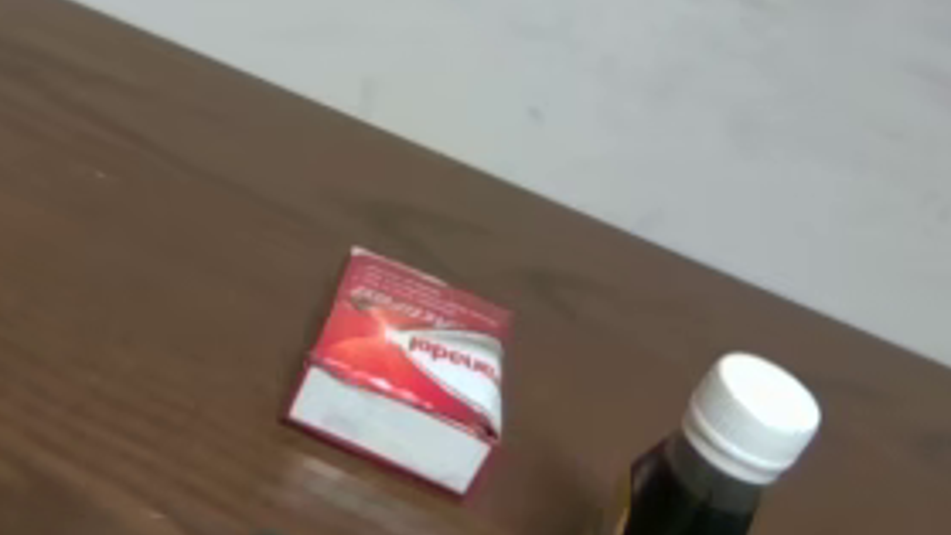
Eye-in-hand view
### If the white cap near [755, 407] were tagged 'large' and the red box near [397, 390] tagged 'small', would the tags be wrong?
yes

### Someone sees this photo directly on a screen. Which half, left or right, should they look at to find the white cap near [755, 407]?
right

